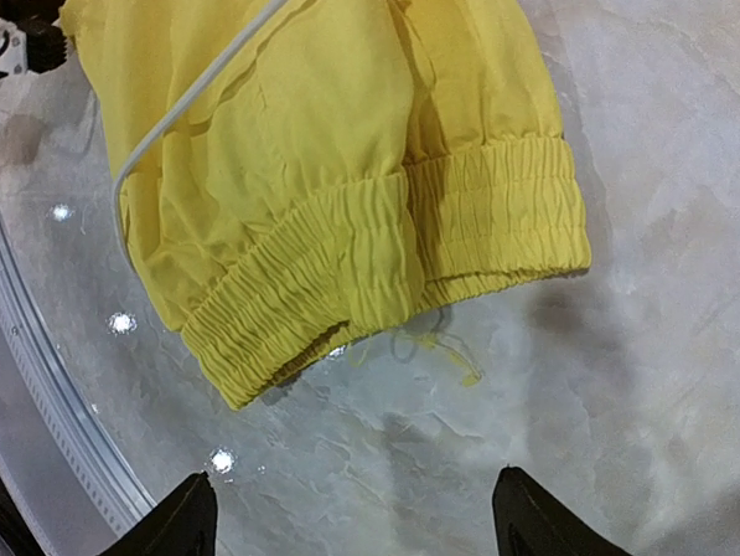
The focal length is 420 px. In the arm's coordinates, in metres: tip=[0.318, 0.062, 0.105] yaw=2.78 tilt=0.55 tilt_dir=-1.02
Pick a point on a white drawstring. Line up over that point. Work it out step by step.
White drawstring: pixel (211, 73)
Going straight down, the gripper lands at: (450, 375)
Error right in the image ≈ -0.085 m
Error up in the image ≈ 0.132 m
Image right, in the arm's axes = (cos(yaw), sin(yaw)) = (cos(2.78), sin(2.78)) = (-0.935, 0.354)
Image up, in the arm's axes = (-sin(yaw), cos(yaw)) = (-0.354, -0.935)
Move = error right × image right + error up × image up = -0.085 × (-0.935, 0.354) + 0.132 × (-0.354, -0.935) = (0.033, -0.154) m
New position = tip + move = (0.318, 0.062) + (0.033, -0.154) = (0.351, -0.092) m
Distance to move = √(0.033² + (-0.154)²) = 0.157 m
Lined up before the move (within 0.02 m)? 0.157 ≥ 0.02, so no
